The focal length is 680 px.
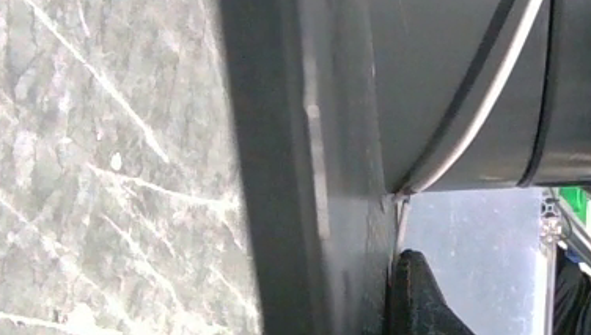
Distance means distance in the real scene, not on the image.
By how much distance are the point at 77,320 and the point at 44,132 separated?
8.9 cm

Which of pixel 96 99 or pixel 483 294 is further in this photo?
pixel 483 294

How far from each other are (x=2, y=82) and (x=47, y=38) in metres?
0.033

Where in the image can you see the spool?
(297, 112)

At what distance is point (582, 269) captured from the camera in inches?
40.22

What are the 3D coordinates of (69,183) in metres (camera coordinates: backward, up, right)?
(-0.347, -0.008, -0.104)

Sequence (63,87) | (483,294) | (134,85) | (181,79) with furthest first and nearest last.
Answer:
(483,294) → (181,79) → (134,85) → (63,87)

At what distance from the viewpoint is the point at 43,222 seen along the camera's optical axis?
335 mm

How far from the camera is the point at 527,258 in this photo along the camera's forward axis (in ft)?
2.701

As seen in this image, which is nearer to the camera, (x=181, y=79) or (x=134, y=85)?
(x=134, y=85)

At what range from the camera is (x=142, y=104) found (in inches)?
15.10

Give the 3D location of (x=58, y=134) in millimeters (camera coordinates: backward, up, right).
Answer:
(-344, 15, -108)

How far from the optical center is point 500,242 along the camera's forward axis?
756mm

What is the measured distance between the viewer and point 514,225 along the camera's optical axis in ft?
2.607

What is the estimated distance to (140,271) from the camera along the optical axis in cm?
37.4

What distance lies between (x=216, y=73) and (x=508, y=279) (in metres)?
0.496

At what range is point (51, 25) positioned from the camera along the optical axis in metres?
0.346
